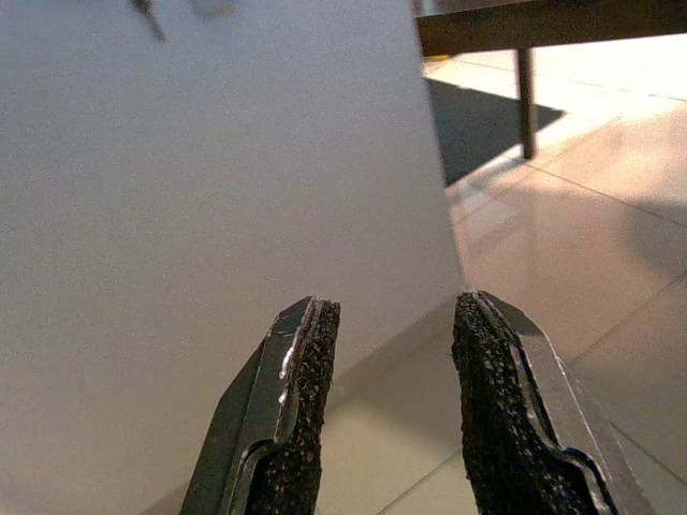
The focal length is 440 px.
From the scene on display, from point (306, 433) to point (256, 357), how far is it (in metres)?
0.017

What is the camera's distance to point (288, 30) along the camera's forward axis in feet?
1.850

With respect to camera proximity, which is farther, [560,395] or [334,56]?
[334,56]

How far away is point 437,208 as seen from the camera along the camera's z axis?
0.857 m

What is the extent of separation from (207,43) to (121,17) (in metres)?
0.092

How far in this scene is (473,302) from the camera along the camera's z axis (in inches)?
3.93

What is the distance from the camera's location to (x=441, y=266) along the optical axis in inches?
36.75

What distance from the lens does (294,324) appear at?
0.296 ft

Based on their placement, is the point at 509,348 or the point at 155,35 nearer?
the point at 509,348

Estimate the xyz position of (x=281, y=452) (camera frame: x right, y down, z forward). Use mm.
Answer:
(-10, 30, 67)

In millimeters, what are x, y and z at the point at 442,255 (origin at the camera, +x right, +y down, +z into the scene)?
(199, -1, 921)

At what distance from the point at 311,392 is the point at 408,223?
0.770 meters

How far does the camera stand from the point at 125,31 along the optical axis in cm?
47.9

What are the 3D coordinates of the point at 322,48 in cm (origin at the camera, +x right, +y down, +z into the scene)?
(-3.4, -28.3, 59.8)

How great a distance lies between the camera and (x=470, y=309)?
0.321ft

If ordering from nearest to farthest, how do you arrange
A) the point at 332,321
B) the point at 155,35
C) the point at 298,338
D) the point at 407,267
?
the point at 298,338 → the point at 332,321 → the point at 155,35 → the point at 407,267

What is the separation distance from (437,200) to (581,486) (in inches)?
32.05

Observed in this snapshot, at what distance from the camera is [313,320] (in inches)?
3.72

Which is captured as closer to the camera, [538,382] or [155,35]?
[538,382]

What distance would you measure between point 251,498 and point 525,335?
54mm

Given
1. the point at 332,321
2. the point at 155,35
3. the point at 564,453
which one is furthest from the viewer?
the point at 155,35

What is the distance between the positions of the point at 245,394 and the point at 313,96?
0.606 metres

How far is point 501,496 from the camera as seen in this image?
0.243ft
